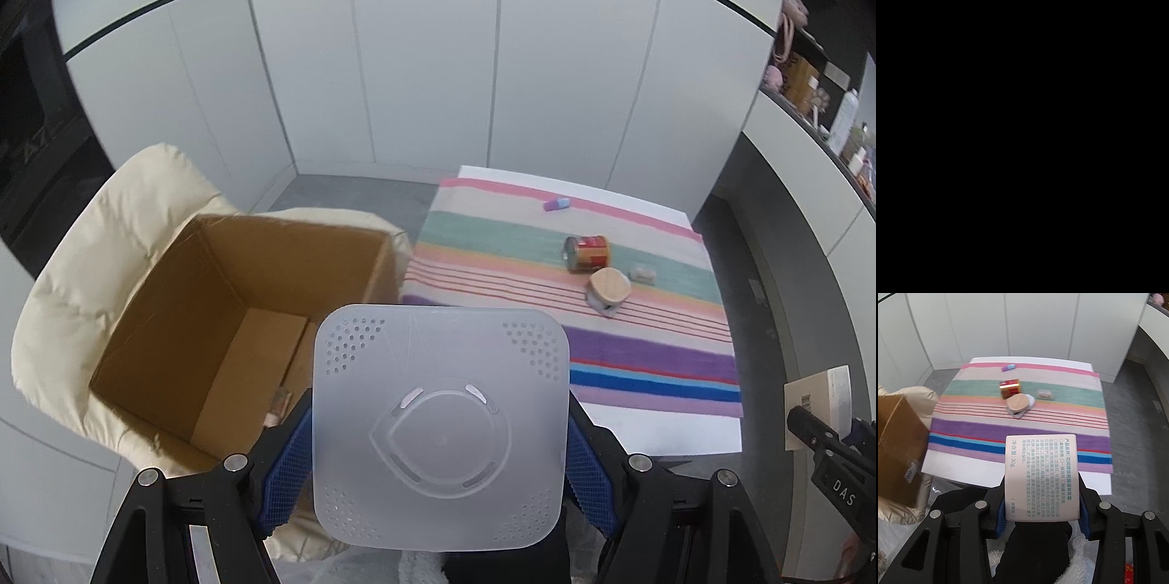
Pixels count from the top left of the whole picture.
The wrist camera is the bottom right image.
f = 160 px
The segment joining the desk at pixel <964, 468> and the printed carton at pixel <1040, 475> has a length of 0.367 meters.
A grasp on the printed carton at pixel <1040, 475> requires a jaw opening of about 0.042 meters.
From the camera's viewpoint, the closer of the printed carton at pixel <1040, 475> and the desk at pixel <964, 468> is the printed carton.
